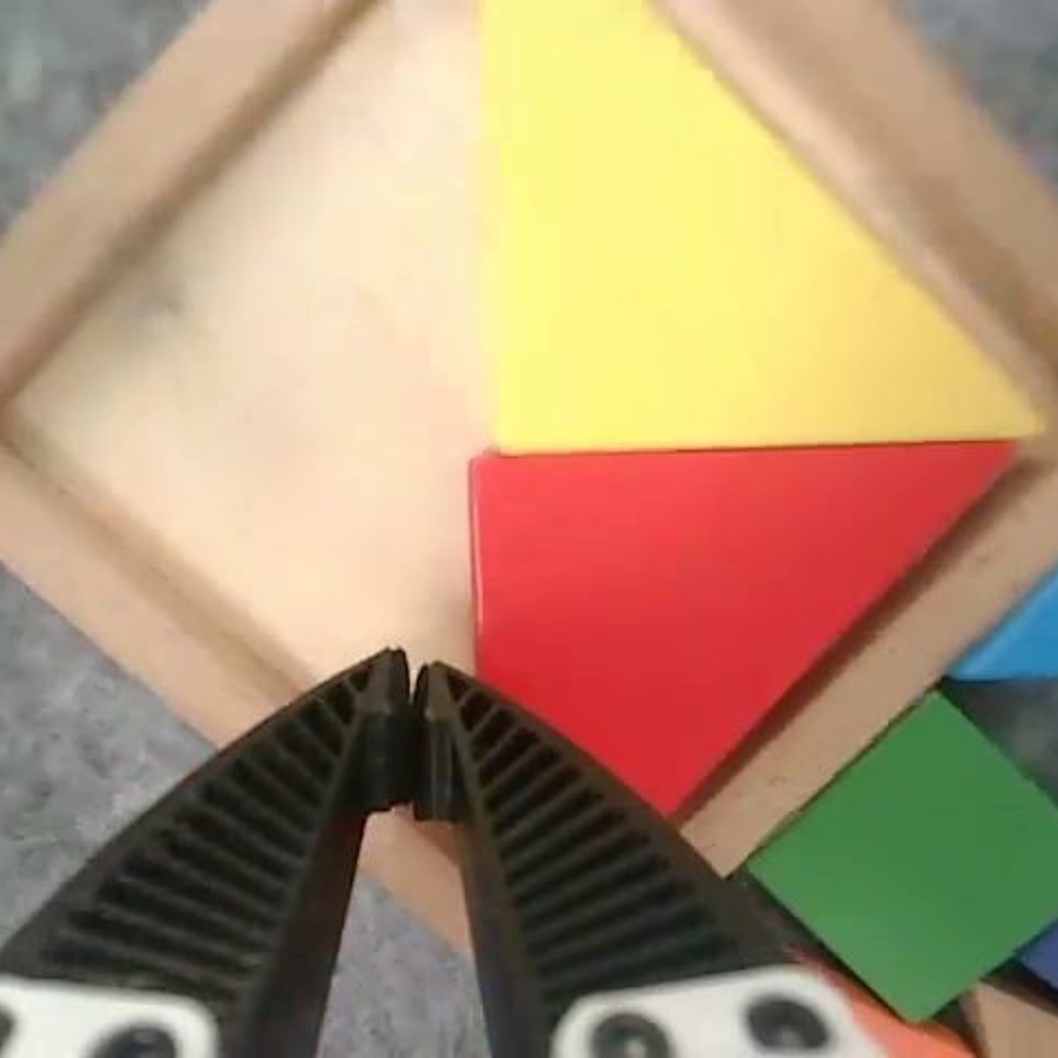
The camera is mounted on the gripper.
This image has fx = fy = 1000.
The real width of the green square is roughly 4 centimetres.
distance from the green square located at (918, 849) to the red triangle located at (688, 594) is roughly 5 centimetres
